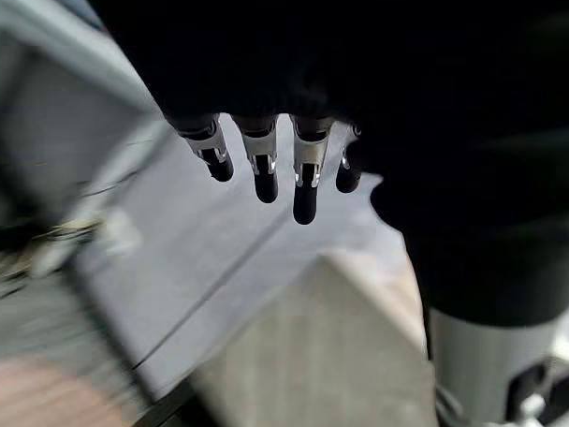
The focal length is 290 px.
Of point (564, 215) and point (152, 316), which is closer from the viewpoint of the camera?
point (564, 215)

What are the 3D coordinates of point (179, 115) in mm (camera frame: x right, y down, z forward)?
(-33, -30, 94)

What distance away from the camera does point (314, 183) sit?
162mm

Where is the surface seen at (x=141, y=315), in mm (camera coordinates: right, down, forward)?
(-402, 288, 830)

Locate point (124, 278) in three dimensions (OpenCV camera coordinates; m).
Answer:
(-0.460, 0.189, 0.856)

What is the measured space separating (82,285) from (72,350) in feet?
0.68

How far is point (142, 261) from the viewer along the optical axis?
84.3 centimetres

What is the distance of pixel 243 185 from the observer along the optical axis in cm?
77.0

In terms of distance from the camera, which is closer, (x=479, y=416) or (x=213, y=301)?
(x=479, y=416)

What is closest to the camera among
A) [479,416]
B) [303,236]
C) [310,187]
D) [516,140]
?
[516,140]

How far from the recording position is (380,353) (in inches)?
8.35

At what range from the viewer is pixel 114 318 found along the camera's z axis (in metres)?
0.86

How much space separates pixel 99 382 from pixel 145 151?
24.20 inches

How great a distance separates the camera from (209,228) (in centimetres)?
78.8

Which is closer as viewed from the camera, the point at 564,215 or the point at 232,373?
the point at 564,215

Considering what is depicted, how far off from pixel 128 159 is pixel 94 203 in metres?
0.17

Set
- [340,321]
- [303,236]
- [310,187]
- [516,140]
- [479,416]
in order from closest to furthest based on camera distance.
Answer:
[516,140] → [479,416] → [310,187] → [340,321] → [303,236]

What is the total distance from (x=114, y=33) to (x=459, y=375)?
0.12 m

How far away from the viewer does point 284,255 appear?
718 mm

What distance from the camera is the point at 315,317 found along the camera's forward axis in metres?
0.23

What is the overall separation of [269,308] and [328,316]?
0.05 m

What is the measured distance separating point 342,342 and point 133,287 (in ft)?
2.60

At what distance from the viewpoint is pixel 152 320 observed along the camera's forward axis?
0.82 metres
